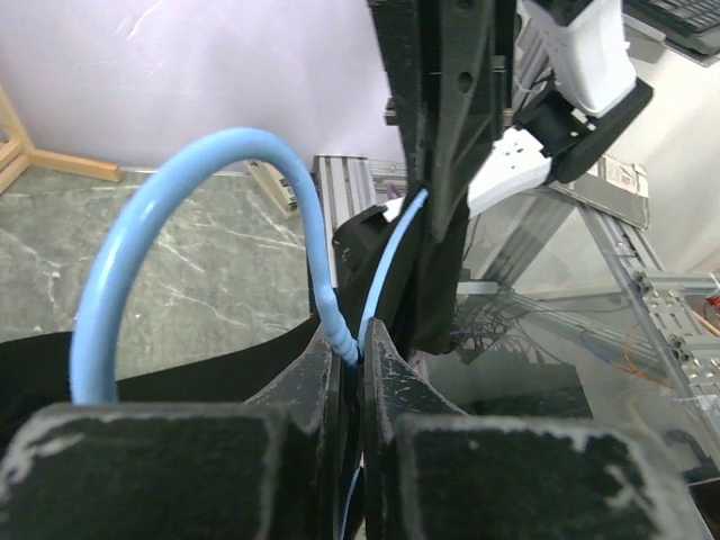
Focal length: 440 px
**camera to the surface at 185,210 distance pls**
Approximately 0.65m

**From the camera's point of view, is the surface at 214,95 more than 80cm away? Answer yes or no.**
No

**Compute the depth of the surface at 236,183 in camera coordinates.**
Approximately 0.70m

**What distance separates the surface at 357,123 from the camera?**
Approximately 0.72m

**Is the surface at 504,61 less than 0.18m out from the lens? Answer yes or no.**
No

